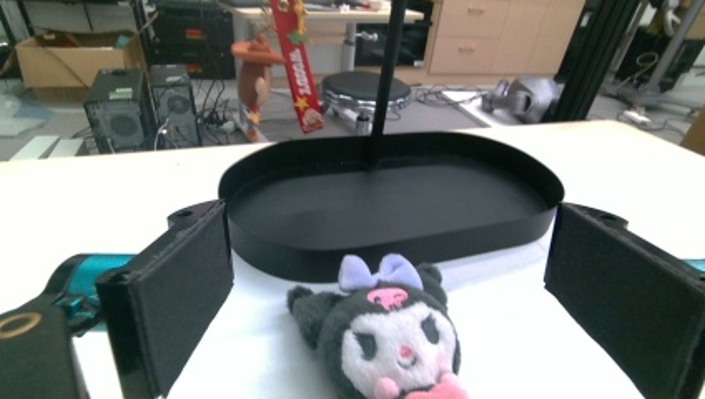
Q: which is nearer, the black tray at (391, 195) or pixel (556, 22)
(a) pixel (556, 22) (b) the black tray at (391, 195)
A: (b)
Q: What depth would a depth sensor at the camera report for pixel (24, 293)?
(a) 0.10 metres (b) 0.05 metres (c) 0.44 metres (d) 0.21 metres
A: (d)
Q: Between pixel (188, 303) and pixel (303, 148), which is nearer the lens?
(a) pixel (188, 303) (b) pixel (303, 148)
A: (a)
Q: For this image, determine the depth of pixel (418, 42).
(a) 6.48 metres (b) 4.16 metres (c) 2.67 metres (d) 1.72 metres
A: (c)
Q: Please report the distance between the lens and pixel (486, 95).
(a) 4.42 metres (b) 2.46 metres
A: (b)
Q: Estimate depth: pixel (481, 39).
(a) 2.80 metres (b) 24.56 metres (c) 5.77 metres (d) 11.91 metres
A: (a)
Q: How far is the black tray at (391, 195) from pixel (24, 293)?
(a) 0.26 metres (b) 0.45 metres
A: (a)
